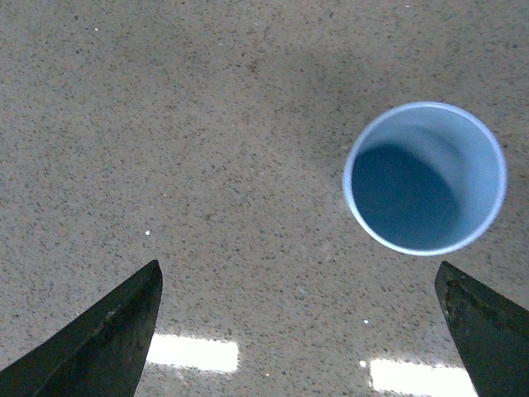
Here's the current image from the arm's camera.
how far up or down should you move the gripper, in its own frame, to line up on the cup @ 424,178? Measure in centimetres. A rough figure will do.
Down 4 cm.
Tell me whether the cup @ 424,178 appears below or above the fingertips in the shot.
Above.
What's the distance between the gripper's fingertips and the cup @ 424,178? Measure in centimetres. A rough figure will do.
19 cm.
